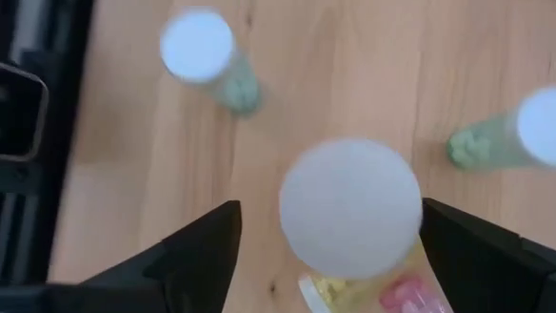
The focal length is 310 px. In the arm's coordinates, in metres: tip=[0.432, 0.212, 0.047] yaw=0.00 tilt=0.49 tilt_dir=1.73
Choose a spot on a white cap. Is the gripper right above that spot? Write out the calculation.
White cap: at (197, 39)
Going straight down, the gripper lands at: (334, 215)
Gap right in the image ≈ -0.048 m
Gap up in the image ≈ 0.061 m
Image right, in the arm's axes = (cos(yaw), sin(yaw)) = (cos(0.00), sin(0.00)) = (1.000, 0.000)
Image up, in the arm's axes = (-sin(yaw), cos(yaw)) = (0.000, 1.000)
Move = gap right × image right + gap up × image up = -0.048 × (1.000, 0.000) + 0.061 × (0.000, 1.000) = (-0.048, 0.061) m
New position = tip + move = (0.432, 0.212) + (-0.048, 0.061) = (0.384, 0.273) m
Distance to move = √((-0.048)² + 0.061²) = 0.078 m
Lined up (within 0.02 m)? 0.078 ≥ 0.02, so no
